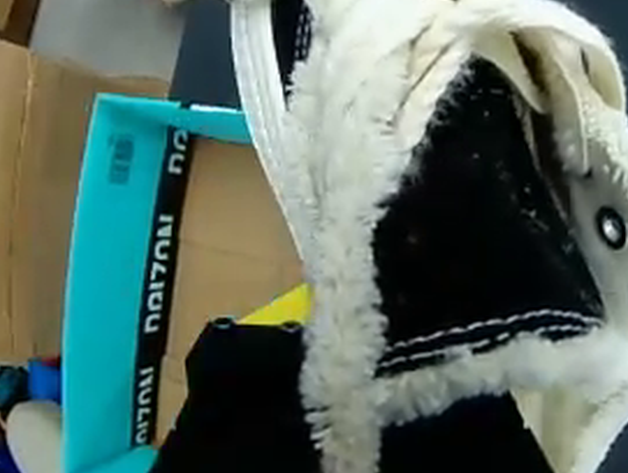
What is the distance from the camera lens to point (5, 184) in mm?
601

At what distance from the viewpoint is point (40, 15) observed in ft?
5.061

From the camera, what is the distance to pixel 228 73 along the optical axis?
46.4 centimetres

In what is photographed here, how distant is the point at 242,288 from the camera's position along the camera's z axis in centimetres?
45.8

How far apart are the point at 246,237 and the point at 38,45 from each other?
161.5 cm

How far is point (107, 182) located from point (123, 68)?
123.4cm

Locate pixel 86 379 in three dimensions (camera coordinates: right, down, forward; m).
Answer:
(-0.191, 0.133, 0.378)

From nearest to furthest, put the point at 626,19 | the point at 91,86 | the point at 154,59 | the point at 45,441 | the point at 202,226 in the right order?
the point at 626,19 → the point at 202,226 → the point at 91,86 → the point at 45,441 → the point at 154,59

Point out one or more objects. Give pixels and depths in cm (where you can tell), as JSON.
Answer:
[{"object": "sneaker", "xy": [441, 137]}, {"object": "shoebox", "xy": [121, 297], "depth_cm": 40.3}]

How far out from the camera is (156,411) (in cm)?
47.6

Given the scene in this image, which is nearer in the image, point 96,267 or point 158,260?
point 96,267

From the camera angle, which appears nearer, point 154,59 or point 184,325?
point 184,325

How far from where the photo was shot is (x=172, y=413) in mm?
478

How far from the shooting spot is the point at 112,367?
1.330 feet

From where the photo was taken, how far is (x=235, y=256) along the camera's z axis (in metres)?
0.459

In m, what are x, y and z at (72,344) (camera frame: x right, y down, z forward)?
(-0.192, 0.098, 0.359)

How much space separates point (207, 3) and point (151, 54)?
1030mm

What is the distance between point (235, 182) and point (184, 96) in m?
0.113
